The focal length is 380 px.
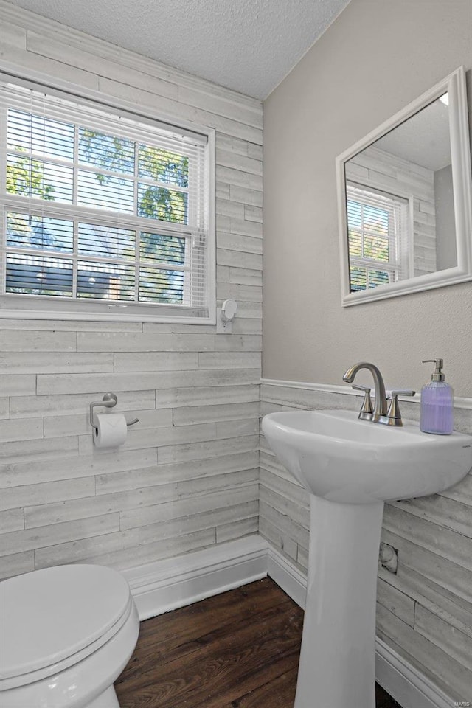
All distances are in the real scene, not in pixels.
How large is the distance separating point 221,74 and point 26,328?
1530 millimetres

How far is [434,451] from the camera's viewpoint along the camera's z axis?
938 mm

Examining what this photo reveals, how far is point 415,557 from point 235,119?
210 cm

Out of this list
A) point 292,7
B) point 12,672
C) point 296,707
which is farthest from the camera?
point 292,7

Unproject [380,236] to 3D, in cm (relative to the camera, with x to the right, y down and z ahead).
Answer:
(52, -42, 136)

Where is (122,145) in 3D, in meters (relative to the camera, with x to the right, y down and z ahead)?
(-0.52, -0.96, 1.74)

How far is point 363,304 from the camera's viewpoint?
1.43 metres

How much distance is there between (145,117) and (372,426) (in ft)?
5.54

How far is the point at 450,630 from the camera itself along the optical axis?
3.59 feet

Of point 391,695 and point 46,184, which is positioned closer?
point 391,695

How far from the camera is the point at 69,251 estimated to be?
1.63 meters

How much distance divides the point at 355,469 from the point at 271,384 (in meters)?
1.04

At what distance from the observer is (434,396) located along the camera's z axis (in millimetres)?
1049

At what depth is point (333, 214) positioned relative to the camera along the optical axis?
1.58 metres

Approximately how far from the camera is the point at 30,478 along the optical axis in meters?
1.50

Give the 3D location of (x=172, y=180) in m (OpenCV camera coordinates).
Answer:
(-0.31, -0.85, 1.86)

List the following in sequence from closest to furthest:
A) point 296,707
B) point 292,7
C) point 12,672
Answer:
point 12,672
point 296,707
point 292,7

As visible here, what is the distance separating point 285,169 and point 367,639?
1917 millimetres

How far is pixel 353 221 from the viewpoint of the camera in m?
1.47

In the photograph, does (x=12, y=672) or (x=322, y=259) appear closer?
(x=12, y=672)

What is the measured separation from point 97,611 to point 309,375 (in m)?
1.14

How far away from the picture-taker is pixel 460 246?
108cm

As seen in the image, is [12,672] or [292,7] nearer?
[12,672]
